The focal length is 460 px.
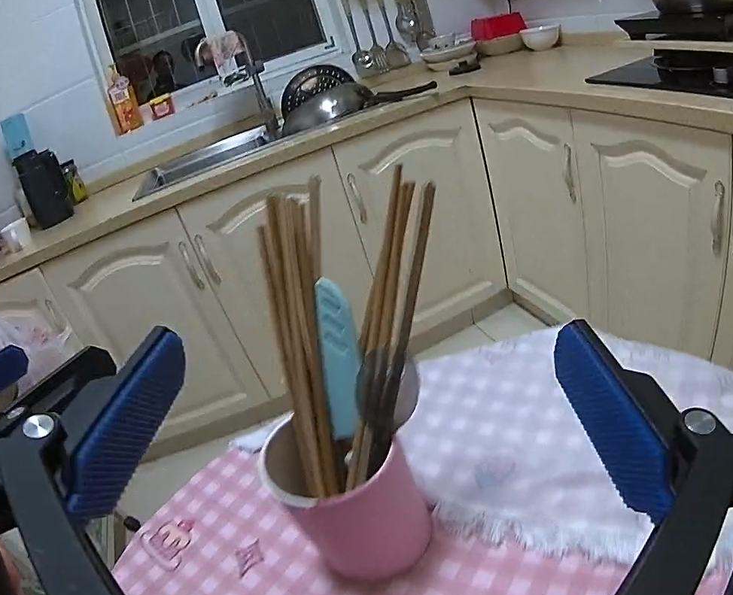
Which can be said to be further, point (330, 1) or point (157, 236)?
point (330, 1)

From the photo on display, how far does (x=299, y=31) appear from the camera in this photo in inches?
61.36

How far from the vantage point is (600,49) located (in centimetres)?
119.6

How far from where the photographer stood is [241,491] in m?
0.372

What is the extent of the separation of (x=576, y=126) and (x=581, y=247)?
32.1 centimetres

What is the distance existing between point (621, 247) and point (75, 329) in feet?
4.587

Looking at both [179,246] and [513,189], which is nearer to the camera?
[179,246]

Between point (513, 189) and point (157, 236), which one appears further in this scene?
point (513, 189)

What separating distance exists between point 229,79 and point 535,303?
1.251 metres

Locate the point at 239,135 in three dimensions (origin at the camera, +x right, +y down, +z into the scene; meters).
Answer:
(-0.444, -0.546, 1.497)

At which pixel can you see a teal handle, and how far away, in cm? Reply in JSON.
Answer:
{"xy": [336, 356], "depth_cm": 26.9}

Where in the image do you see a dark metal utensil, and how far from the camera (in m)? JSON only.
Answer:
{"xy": [376, 378], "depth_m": 0.246}

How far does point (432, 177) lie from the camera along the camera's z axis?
1270 mm

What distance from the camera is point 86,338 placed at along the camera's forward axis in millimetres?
1137

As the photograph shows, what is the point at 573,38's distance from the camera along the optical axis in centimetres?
136.3

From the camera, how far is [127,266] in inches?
43.15

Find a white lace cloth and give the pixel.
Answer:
(556, 493)

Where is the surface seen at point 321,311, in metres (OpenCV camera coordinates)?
(-0.026, 0.008, 0.269)

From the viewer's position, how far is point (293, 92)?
1.353m

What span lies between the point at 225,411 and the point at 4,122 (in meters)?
1.234

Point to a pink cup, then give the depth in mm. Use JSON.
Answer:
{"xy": [367, 515], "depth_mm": 235}
